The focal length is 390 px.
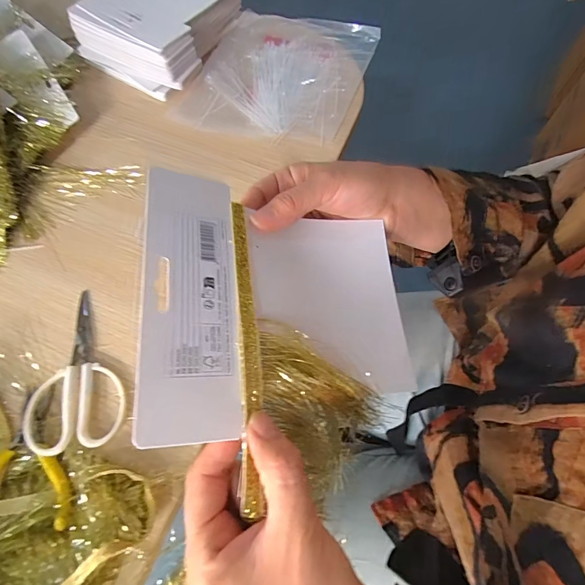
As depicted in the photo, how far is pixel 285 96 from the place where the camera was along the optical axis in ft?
1.568

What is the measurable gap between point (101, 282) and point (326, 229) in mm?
247

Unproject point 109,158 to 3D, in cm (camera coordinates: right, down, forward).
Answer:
(-22.5, -16.5, 45.5)

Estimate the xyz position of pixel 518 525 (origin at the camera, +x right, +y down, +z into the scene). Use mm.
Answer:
(143, 146, 262)

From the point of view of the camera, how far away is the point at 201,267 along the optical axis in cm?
22.9

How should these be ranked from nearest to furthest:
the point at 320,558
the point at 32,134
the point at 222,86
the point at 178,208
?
the point at 320,558, the point at 178,208, the point at 32,134, the point at 222,86

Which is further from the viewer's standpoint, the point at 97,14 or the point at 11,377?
the point at 97,14

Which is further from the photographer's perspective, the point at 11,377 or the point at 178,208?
the point at 11,377

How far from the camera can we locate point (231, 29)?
516mm

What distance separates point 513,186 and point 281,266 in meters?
0.245

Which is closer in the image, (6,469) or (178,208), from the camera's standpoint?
(178,208)

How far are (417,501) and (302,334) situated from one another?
348 millimetres

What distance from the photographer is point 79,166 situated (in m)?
0.452

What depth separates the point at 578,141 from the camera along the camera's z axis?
106.7 centimetres

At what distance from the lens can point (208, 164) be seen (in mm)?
446

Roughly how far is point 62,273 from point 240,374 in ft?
0.936

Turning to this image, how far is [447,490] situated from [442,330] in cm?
19.2

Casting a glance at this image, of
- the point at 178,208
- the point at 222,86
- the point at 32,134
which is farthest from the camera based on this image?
the point at 222,86

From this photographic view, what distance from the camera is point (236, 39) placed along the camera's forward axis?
513 mm

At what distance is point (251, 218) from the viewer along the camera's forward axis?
0.256m

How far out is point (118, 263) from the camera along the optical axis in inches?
15.79

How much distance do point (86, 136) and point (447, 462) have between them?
22.18 inches

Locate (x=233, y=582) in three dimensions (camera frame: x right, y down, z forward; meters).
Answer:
(-0.027, 0.128, 0.184)
